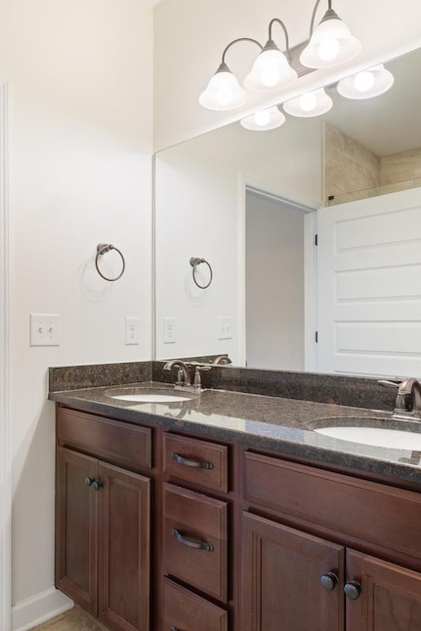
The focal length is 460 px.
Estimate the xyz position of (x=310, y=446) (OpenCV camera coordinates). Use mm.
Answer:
(216, 288, 1013)

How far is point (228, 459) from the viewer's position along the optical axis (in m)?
1.19

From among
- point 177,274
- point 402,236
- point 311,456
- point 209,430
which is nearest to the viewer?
point 311,456

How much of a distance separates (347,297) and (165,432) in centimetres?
78

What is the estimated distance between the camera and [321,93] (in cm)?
167

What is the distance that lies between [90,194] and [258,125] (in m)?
0.76

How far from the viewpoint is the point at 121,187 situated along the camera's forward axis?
211 centimetres

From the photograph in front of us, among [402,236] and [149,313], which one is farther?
[149,313]

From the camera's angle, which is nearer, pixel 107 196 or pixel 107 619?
pixel 107 619

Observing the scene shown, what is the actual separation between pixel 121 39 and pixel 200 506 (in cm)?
207

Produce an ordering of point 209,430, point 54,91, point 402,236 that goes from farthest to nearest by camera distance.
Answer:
point 54,91 → point 402,236 → point 209,430

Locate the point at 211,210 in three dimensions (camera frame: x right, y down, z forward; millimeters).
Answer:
(-1, -486, 2121)

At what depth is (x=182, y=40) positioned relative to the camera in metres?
2.14

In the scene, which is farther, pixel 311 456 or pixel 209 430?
pixel 209 430

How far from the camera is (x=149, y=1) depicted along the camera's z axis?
2.23 meters

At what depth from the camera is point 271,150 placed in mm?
1850

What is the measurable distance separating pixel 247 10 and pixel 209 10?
24 cm

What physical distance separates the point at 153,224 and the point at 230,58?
0.79m

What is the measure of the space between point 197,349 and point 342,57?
1.25 m

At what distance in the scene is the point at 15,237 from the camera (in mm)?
1689

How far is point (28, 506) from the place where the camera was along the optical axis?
1.72 m

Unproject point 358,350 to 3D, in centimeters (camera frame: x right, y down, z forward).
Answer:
(50, 12, 159)

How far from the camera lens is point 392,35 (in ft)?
4.93
